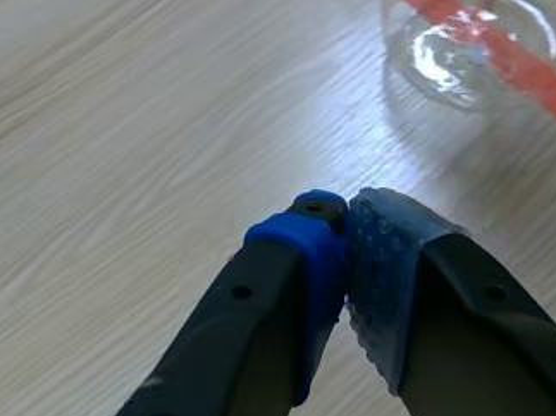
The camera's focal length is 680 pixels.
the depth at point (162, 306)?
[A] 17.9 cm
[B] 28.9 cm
[B] 28.9 cm
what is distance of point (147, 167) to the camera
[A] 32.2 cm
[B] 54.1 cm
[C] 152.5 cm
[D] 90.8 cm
[A] 32.2 cm
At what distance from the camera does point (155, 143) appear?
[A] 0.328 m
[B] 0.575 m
[A] 0.328 m
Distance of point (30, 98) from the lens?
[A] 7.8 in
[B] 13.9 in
[B] 13.9 in
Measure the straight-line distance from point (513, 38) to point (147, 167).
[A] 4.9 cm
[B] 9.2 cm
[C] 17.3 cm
[C] 17.3 cm
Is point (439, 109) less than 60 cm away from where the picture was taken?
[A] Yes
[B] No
[A] Yes
